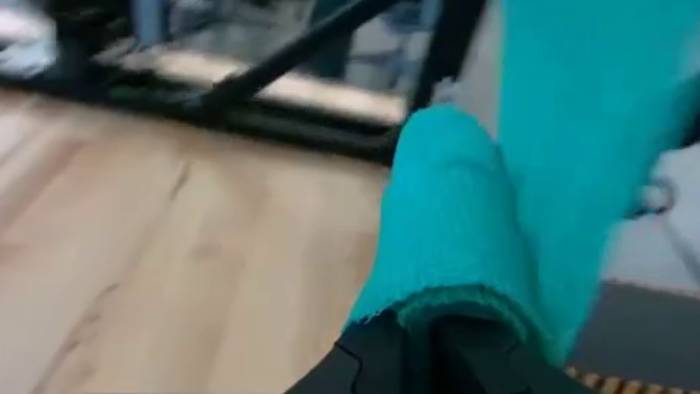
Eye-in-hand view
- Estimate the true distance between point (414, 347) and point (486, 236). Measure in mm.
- I'd say 27 millimetres.
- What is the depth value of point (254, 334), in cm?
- It's roughly 33.2 centimetres from the lens.
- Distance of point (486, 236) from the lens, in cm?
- I'd say 9.8 centimetres.
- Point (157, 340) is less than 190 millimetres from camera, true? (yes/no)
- No.
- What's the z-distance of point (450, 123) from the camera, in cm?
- Close to 14.2 centimetres.
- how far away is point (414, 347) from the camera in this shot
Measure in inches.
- Its depth is about 3.4 inches.
